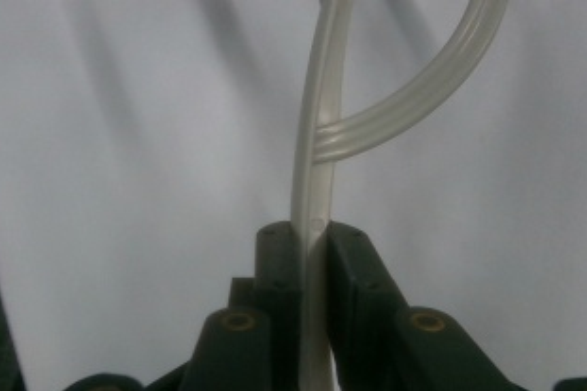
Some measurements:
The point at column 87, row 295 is 0.00 m above the table.
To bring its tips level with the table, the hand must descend 0.04 m.
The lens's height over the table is 0.16 m.
